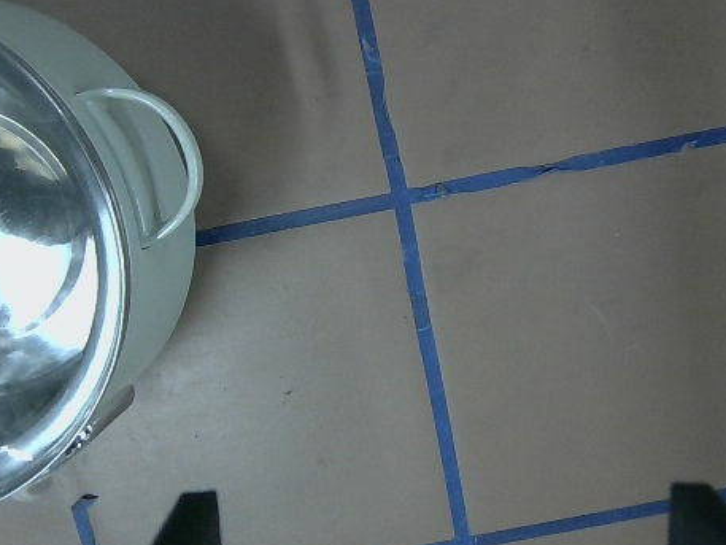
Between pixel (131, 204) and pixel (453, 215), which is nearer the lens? pixel (131, 204)
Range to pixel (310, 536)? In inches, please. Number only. 19.7
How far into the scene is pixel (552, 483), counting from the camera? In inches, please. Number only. 19.3
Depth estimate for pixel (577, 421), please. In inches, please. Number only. 18.9
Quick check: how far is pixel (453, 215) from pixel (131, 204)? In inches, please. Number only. 7.8
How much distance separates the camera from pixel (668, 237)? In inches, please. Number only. 17.7
